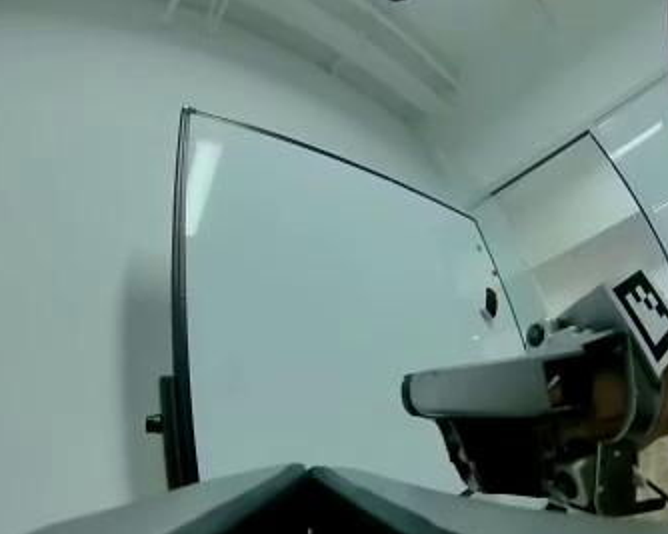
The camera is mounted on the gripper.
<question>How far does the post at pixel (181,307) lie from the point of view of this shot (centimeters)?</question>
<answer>36.3</answer>
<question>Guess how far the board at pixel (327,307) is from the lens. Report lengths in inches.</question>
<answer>20.1</answer>
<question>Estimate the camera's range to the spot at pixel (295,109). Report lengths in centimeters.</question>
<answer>144.9</answer>
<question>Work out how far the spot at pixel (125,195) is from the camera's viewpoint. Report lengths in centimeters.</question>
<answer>67.3</answer>
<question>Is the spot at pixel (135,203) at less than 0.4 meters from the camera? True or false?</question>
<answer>false</answer>
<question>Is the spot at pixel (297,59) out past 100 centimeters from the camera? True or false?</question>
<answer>true</answer>
